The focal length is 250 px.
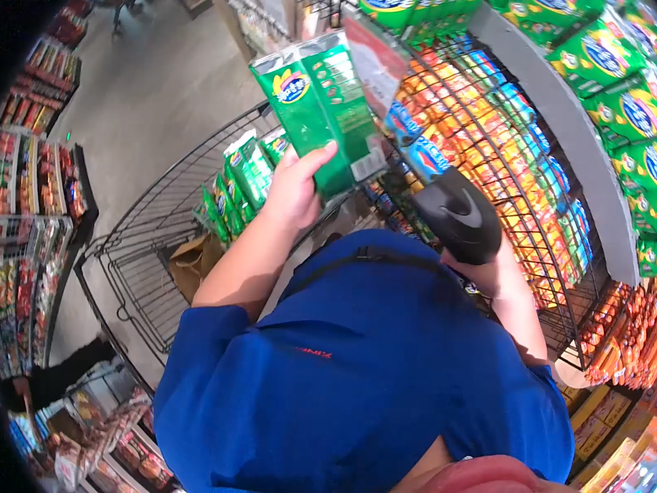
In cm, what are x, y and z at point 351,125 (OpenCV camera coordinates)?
(2.3, -13.8, 26.2)

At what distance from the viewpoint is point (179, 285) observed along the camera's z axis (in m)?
0.70

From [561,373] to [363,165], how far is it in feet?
2.09

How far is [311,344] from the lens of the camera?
0.606ft

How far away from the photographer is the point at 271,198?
0.934 ft

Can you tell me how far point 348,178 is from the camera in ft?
1.00

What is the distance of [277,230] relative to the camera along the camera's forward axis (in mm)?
291

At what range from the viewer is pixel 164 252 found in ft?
2.37

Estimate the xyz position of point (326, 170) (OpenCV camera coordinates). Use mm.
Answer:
(-4, -90, 291)

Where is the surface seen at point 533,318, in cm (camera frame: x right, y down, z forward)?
(28.1, 9.7, 25.3)

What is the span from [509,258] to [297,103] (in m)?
0.30

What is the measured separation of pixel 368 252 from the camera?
0.33 m

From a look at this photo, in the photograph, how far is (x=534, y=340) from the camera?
0.828 feet

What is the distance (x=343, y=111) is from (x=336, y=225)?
43.74 inches

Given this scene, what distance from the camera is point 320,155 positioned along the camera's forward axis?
0.26 metres

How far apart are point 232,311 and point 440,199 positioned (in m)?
0.25
